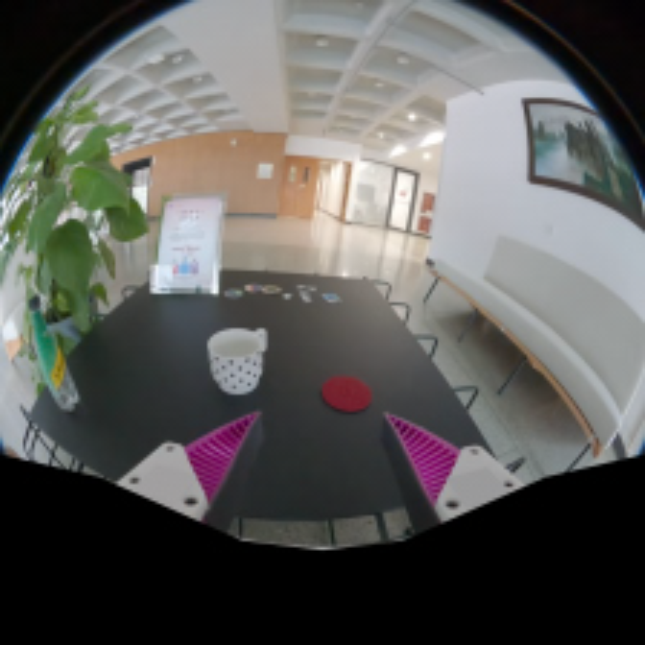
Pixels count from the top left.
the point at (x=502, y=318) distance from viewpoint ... 45.4 inches.
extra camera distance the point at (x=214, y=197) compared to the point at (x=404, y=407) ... 10.2 inches.
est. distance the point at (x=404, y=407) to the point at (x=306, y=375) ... 7.7 inches.
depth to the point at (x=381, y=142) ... 240.4 inches.
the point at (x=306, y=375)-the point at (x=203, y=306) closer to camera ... The point at (x=306, y=375).
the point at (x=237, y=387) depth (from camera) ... 14.9 inches.
